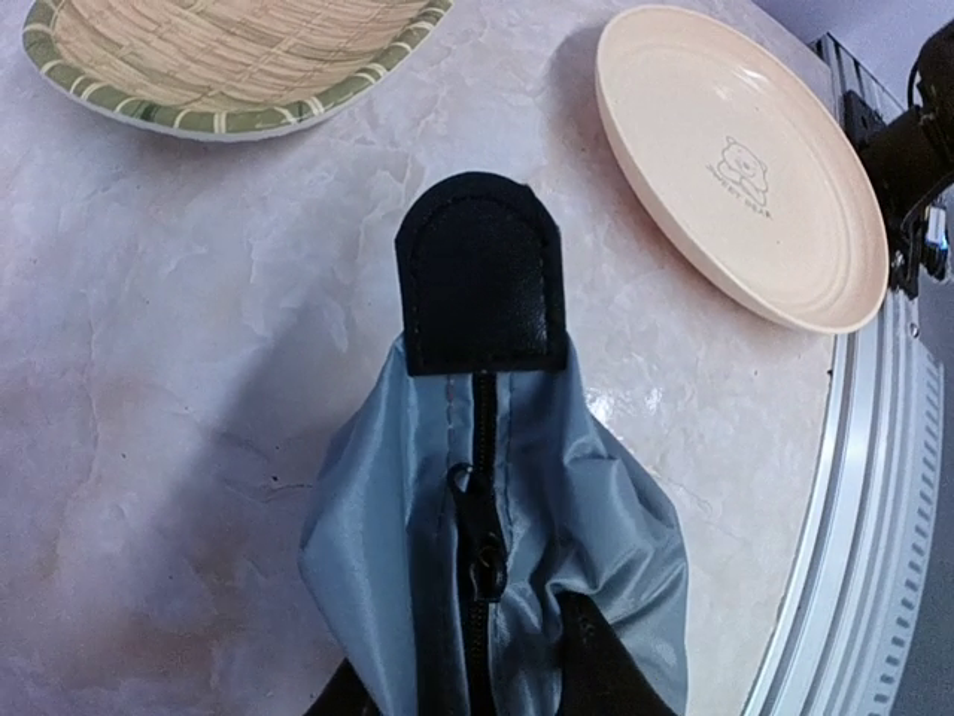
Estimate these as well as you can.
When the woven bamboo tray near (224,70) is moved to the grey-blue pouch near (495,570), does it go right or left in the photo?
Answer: Right.
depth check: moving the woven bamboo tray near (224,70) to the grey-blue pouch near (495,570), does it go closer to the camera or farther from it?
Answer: Closer.
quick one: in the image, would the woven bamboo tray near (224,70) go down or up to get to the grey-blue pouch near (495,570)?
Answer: Down.
